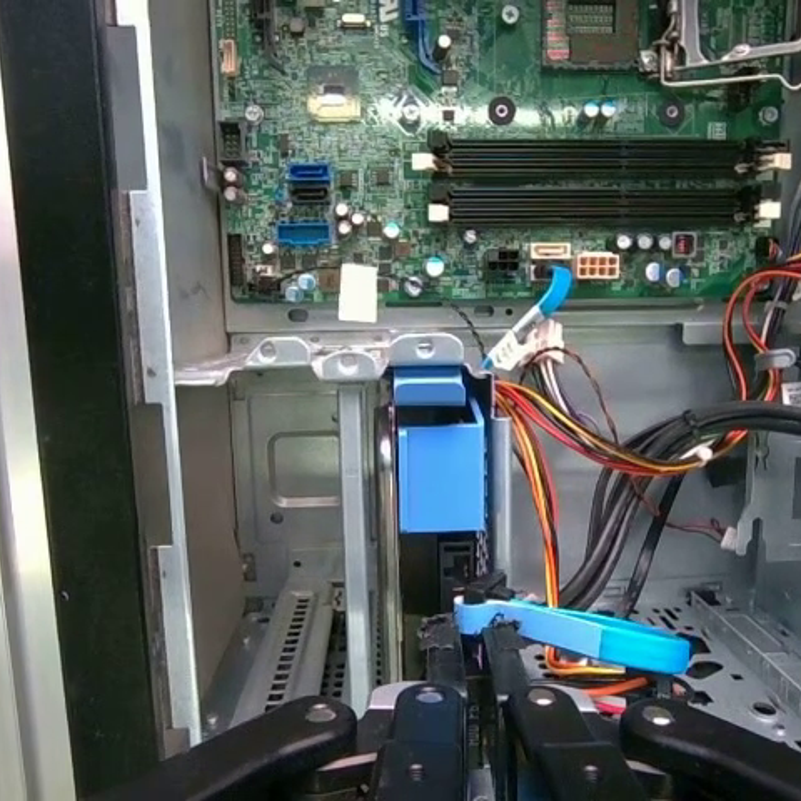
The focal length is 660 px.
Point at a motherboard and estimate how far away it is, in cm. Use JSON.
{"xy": [456, 146], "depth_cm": 27.9}
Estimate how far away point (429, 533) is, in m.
0.165
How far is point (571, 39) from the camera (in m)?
0.280
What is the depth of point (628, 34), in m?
0.281
